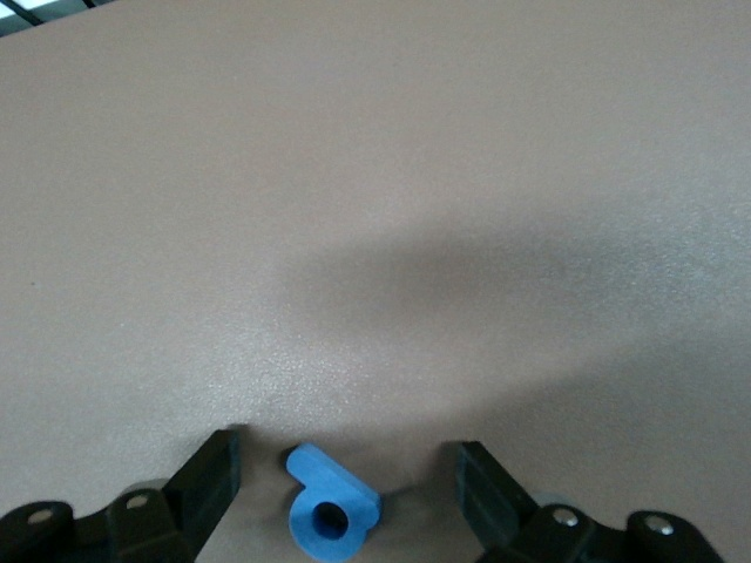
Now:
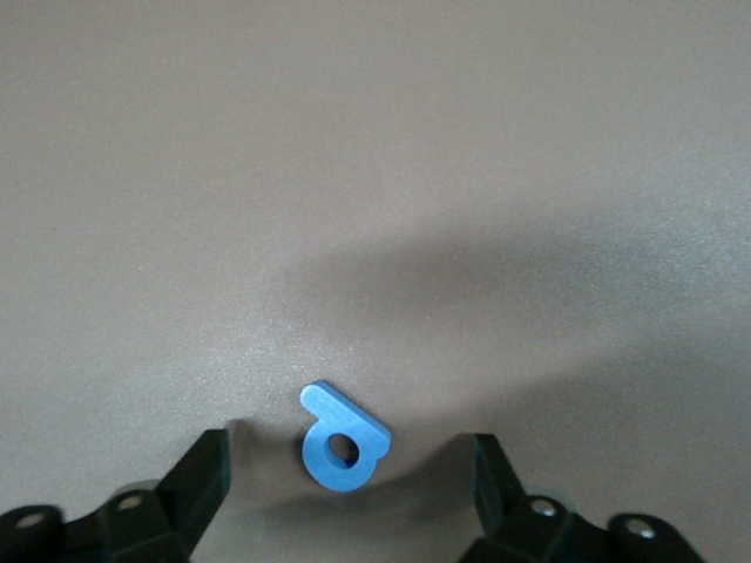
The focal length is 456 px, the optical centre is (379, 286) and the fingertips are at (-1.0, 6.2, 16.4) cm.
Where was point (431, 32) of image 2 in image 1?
[423, 50]
